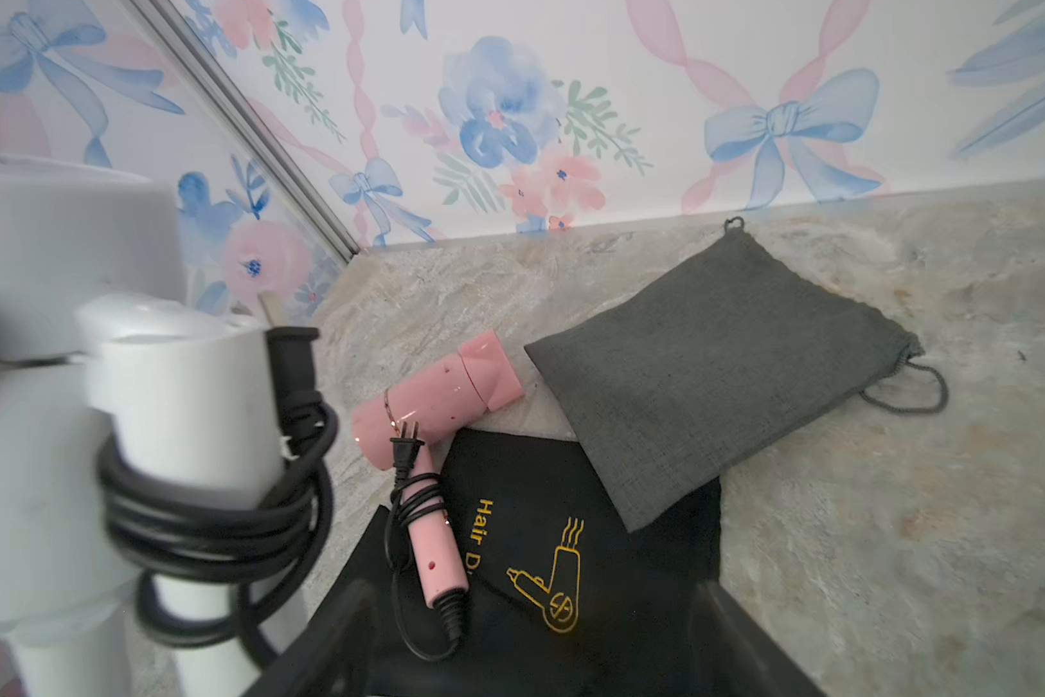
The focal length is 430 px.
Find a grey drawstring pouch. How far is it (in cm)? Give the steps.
Pixel: (734, 352)
Edge pixels: (587, 456), (857, 302)
Size in the image = √((857 − 587)² + (456 − 302)²) = 311 px
Real size ≈ 26.2 cm
Distance from the camera = focal length × real size ÷ size in the image = 430 × 26.2 ÷ 311 = 36.2 cm
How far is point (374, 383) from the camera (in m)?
0.559
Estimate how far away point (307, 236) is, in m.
0.771
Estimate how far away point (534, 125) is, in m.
0.528
